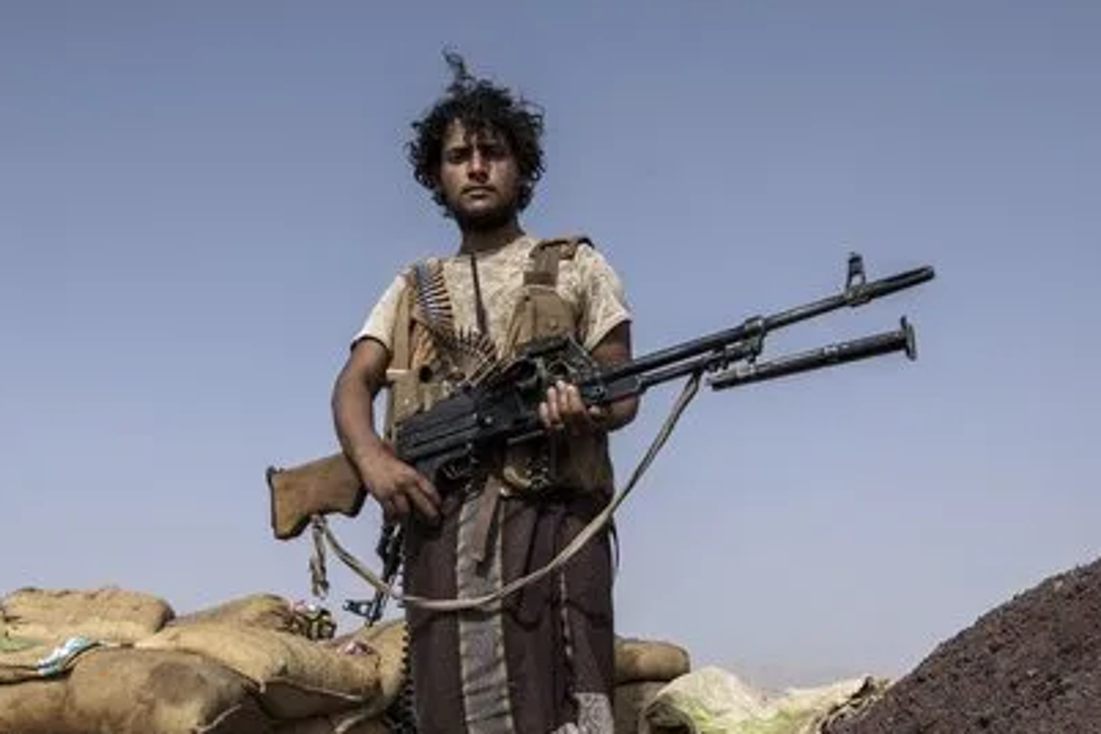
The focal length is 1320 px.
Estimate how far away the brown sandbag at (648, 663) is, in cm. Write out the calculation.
Endpoints: (614, 660), (691, 660)
Physical span ≈ 29.7 cm
Span in pixels = 691 - 614 = 77 px
Depth = focal length · physical span / span in pixels = 1320 · 29.7 / 77 = 509.1 cm
